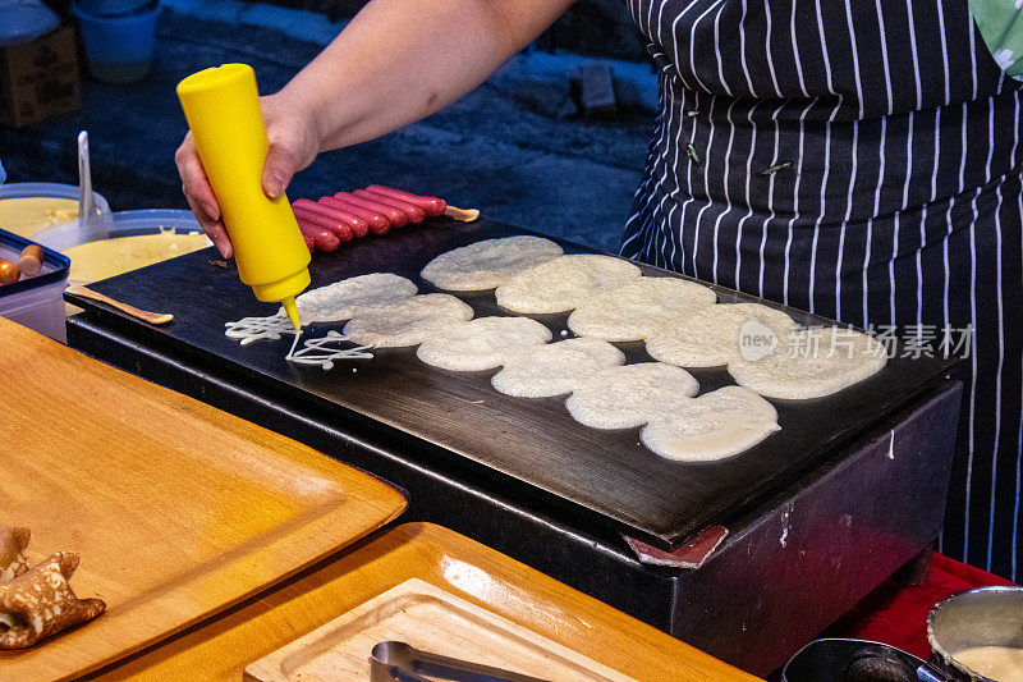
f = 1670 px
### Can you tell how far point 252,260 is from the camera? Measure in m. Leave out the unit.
1.30

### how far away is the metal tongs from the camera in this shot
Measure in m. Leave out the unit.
0.99

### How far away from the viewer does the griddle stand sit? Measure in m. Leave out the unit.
1.14

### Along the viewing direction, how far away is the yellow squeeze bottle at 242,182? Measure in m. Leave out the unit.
1.27

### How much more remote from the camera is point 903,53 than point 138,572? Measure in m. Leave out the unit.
0.39

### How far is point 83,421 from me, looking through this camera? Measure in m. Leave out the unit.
1.27

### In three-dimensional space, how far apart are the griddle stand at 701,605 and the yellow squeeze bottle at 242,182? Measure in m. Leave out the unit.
0.47

